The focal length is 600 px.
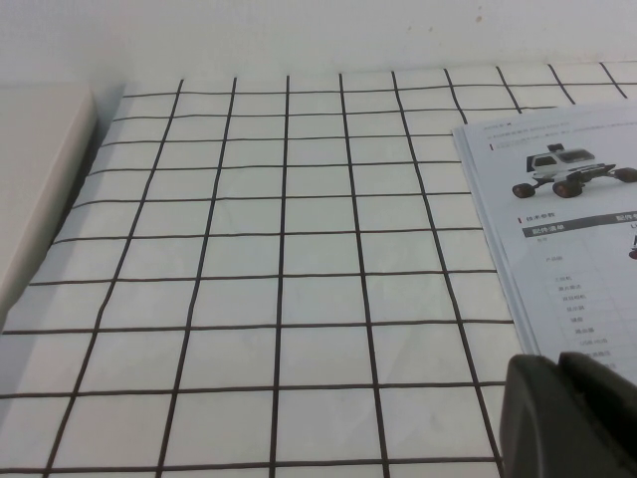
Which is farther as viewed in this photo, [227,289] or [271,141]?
[271,141]

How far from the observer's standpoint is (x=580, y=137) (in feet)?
1.55

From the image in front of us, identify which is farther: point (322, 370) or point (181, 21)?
point (181, 21)

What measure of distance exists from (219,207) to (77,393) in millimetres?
168

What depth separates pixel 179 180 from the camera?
0.46 meters

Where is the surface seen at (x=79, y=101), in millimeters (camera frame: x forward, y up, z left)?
(553, 134, 215)

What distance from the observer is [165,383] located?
31.5 centimetres

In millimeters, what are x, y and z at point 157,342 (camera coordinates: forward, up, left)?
(338, -53, 88)

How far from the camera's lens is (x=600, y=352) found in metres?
0.32

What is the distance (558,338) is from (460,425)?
80 mm

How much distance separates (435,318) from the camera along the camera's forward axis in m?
0.34

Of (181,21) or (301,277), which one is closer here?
(301,277)

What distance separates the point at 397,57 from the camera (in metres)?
0.58

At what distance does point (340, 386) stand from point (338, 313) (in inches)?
2.06

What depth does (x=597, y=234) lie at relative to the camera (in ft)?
1.25

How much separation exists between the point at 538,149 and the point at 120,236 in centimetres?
31.7

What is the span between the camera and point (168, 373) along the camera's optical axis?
32.1 cm

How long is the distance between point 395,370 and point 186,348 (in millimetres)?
115

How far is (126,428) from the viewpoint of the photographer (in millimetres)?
296

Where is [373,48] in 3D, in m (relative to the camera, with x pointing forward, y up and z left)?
(0.571, 0.188, -0.056)

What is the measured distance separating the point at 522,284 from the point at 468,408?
0.318ft
